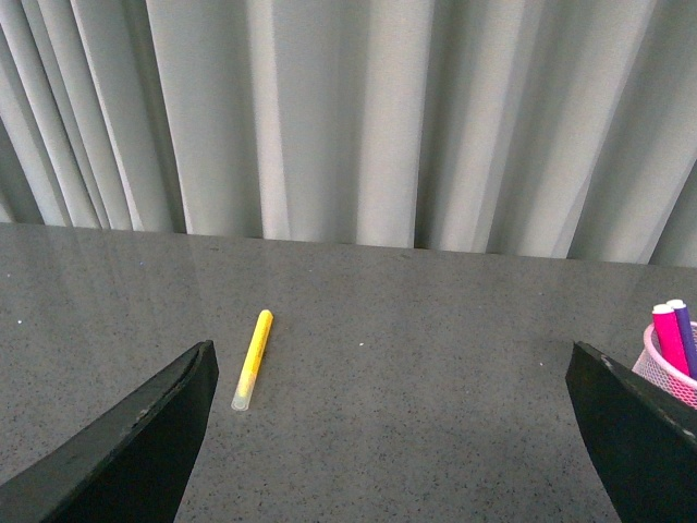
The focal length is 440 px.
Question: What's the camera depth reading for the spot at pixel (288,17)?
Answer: 499 millimeters.

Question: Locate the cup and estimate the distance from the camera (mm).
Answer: (667,375), 341 millimeters

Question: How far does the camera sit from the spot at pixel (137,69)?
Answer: 567 millimeters.

